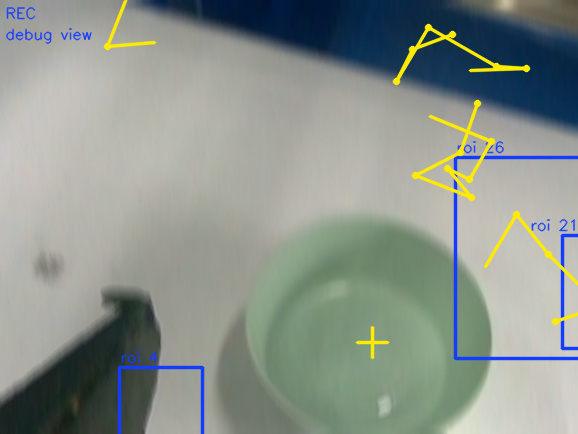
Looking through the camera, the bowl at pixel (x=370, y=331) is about 358 mm away.
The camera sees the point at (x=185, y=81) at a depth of 468 mm.
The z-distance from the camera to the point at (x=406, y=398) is 337 mm.
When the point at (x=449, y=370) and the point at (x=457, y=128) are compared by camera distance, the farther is the point at (x=457, y=128).
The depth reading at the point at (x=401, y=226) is 346 mm.
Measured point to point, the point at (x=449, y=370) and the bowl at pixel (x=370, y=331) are 47 mm apart.
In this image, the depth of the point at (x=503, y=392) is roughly 341 mm.
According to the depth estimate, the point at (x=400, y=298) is 368 mm from the camera.
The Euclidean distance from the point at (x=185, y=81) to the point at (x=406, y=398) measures 265 mm.
